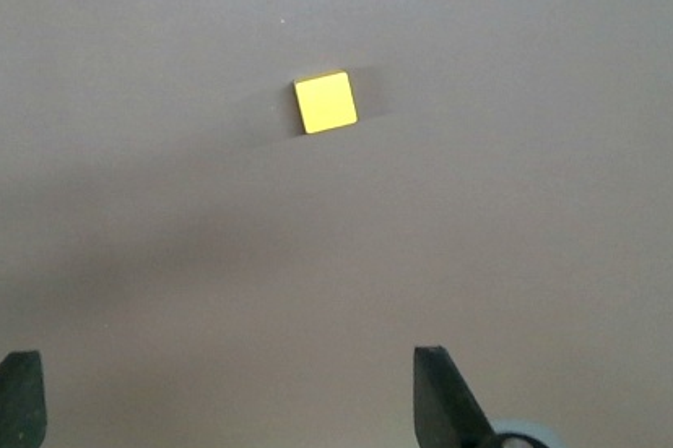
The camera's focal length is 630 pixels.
In the real world, how wide is the yellow block (centimetres)? Reply in plain English. It measures about 5.1 centimetres.
From the camera, how far is the yellow block (centimetres)? Reply in plain English. Estimated at 60.7 centimetres.
